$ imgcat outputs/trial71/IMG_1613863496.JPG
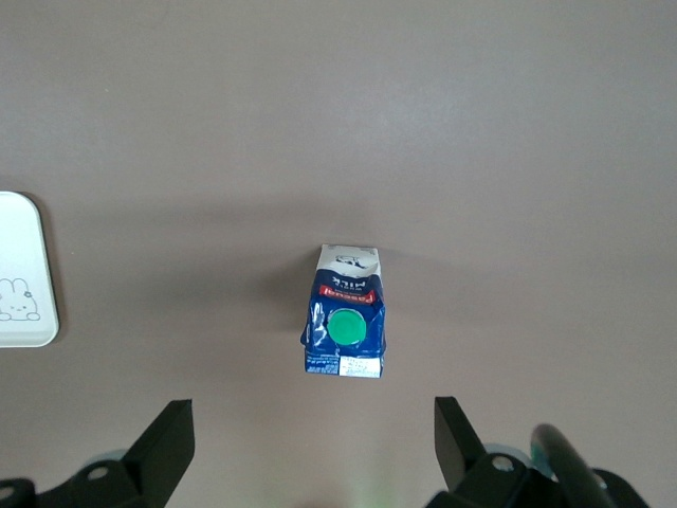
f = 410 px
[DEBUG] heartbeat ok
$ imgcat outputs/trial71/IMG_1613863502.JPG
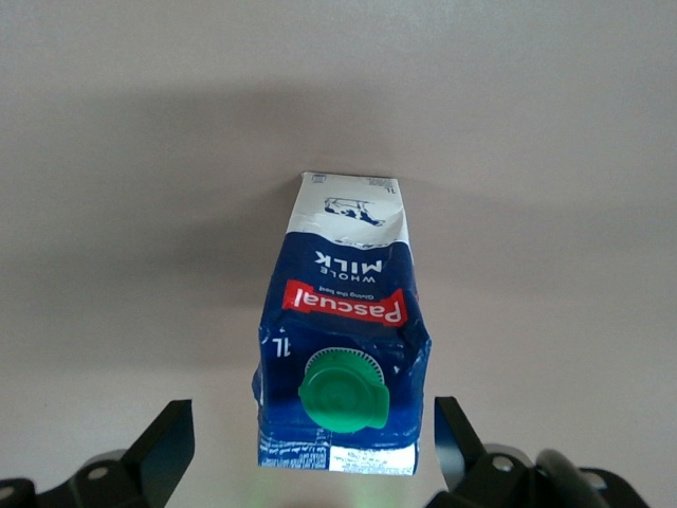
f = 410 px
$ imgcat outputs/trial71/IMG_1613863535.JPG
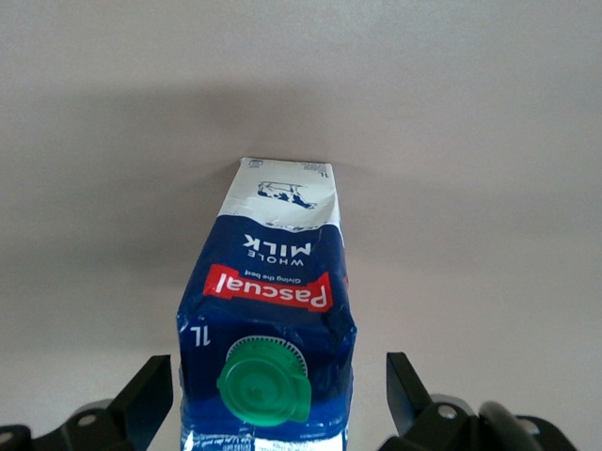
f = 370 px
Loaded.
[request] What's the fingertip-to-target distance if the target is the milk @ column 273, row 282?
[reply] 37 mm
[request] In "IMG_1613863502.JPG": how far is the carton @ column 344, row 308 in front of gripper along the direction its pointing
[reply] 16 mm
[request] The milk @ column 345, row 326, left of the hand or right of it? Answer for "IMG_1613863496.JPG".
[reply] Right
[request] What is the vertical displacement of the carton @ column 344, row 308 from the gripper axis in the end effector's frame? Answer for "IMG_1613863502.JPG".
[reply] 36 mm up
